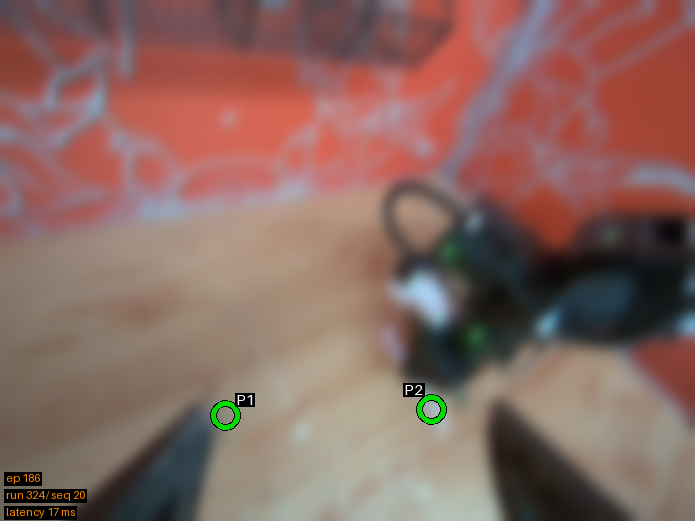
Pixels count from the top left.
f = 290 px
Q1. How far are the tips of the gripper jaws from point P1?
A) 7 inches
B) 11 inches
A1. B

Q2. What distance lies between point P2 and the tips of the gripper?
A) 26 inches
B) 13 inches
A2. B

